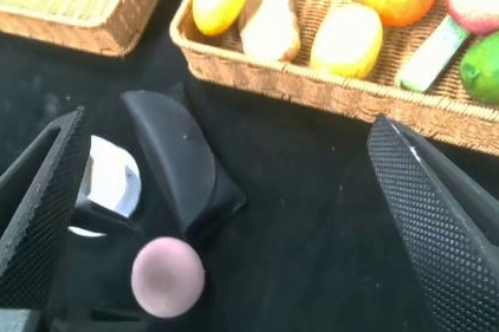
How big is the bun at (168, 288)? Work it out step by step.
Real size ≈ 7.0 cm
Endpoints: (168, 236), (168, 318)
Size in pixels = 318 - 236 = 82 px
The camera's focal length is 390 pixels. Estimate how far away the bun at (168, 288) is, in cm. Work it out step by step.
Distance from the camera = focal length × real size / size in pixels = 390 × 7.0 / 82 = 33.3 cm
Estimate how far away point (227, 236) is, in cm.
37.5
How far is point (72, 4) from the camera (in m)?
0.555
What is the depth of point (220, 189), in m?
0.374
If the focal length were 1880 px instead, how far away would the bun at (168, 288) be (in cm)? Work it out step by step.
Distance from the camera = focal length × real size / size in pixels = 1880 × 7.0 / 82 = 160.5 cm
